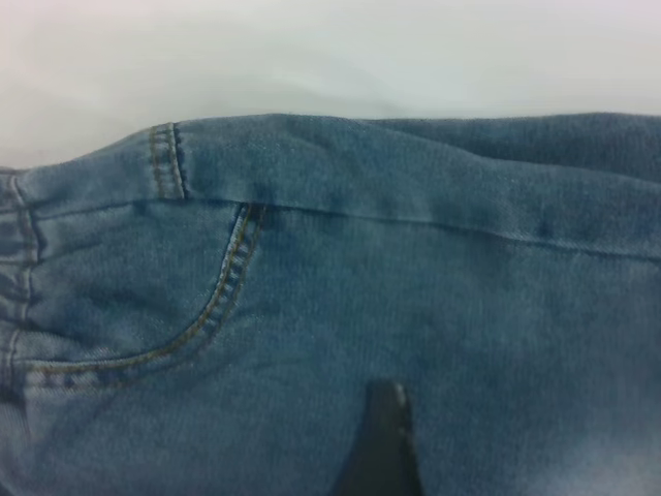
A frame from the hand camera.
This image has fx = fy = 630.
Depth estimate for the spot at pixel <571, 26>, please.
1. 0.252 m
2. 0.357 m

1

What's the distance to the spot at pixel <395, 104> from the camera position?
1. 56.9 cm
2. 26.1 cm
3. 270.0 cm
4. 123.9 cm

2

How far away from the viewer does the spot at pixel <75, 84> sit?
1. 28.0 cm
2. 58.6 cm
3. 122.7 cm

1

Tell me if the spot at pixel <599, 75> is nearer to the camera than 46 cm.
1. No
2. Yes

2

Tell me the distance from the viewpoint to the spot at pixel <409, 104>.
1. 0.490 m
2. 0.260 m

2

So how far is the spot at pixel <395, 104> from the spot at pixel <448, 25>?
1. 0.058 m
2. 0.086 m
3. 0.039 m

3

